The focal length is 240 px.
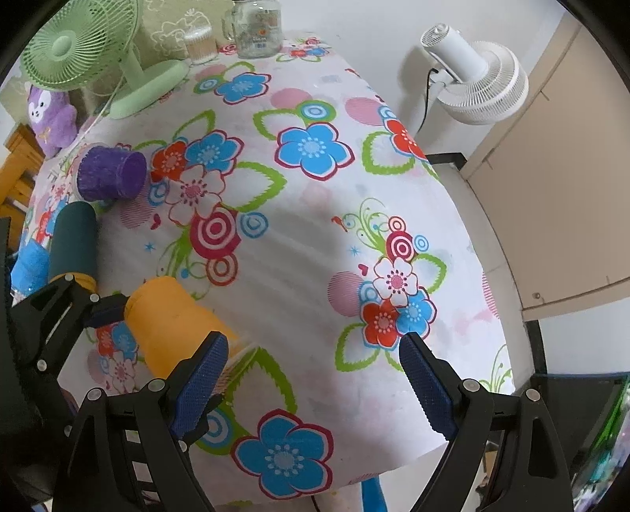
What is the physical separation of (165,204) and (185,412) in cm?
21.8

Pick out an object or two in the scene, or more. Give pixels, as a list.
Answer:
- dark teal cup (75, 240)
- purple cup (112, 173)
- white fan (476, 79)
- blue cup (29, 268)
- green fan (87, 51)

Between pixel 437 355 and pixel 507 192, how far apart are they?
114.6cm

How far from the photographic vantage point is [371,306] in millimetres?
191

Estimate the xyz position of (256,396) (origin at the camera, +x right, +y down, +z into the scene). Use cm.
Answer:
(-4.5, 10.0, 17.0)

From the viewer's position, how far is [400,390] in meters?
0.173

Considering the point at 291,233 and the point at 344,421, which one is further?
the point at 291,233

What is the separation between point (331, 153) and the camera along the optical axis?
0.231 metres

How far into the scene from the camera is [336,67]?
287 millimetres

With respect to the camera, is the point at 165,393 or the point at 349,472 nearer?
the point at 165,393

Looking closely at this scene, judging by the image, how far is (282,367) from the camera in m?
0.177

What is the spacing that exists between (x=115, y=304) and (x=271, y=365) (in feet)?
0.410

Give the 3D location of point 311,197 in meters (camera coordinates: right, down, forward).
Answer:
(-0.002, -0.066, 0.216)

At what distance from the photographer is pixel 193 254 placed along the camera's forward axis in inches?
7.83

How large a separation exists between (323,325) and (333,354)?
0.025 m

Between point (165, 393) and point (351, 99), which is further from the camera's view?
point (351, 99)

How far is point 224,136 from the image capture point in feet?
0.778

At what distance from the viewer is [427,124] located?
31.62 inches
